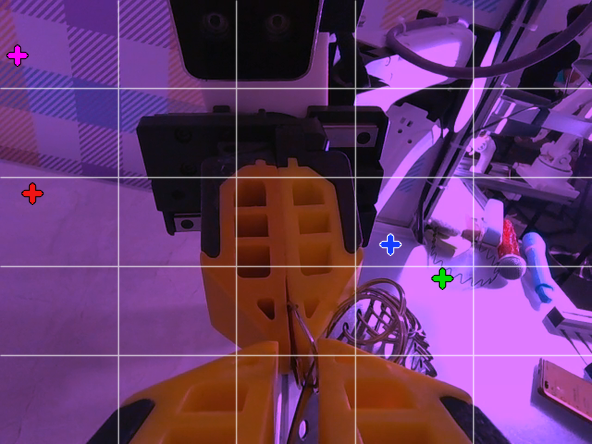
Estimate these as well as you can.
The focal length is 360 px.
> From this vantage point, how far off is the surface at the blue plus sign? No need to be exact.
75 centimeters
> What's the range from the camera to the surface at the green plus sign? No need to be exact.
69 centimeters
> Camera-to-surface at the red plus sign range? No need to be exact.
63 centimeters
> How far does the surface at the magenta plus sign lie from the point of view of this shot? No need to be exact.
65 centimeters
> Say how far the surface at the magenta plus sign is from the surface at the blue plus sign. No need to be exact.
79 centimeters
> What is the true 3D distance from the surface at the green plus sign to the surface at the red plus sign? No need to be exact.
76 centimeters
